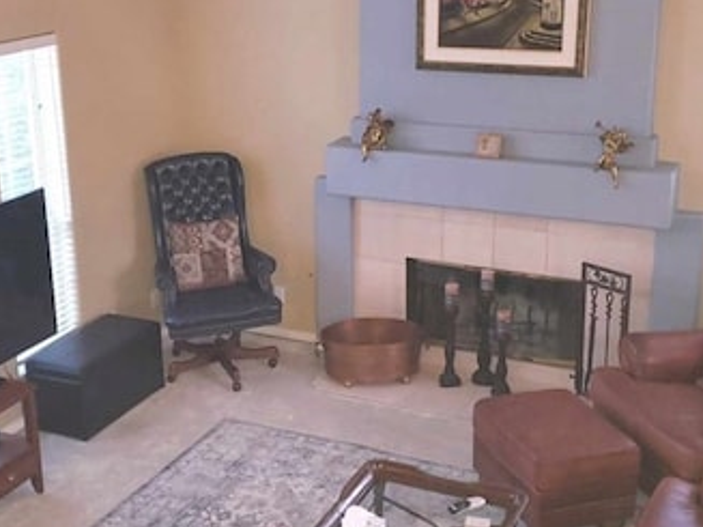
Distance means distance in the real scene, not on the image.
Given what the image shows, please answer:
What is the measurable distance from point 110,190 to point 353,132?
1.39 metres

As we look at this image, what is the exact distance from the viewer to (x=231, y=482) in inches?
198

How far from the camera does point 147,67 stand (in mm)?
6169

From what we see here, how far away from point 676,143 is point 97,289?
3.12m

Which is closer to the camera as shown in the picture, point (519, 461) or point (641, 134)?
point (519, 461)

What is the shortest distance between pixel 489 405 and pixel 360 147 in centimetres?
175

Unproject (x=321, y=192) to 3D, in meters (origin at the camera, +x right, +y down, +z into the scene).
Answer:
(-0.17, -0.40, 6.24)

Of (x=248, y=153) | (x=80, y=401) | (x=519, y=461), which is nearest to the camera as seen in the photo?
(x=519, y=461)

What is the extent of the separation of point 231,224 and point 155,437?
1.42 m

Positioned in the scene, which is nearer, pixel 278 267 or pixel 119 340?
pixel 119 340

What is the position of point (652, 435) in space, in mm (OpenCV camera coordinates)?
(1236, 708, 4667)

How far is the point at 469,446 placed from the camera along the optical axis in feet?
17.8

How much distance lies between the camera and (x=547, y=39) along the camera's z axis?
5.45 meters

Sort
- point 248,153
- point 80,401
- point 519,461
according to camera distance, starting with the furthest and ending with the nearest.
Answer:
1. point 248,153
2. point 80,401
3. point 519,461

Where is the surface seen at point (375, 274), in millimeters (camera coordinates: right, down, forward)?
(133, 61, 6343)

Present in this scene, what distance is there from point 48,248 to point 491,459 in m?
2.30

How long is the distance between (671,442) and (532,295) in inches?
63.1

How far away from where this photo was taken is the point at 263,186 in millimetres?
6485

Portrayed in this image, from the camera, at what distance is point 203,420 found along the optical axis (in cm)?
565

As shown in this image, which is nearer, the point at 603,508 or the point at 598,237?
the point at 603,508

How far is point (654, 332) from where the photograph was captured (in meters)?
5.38

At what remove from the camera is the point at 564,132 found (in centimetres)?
557

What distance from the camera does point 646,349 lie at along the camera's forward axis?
16.6 ft
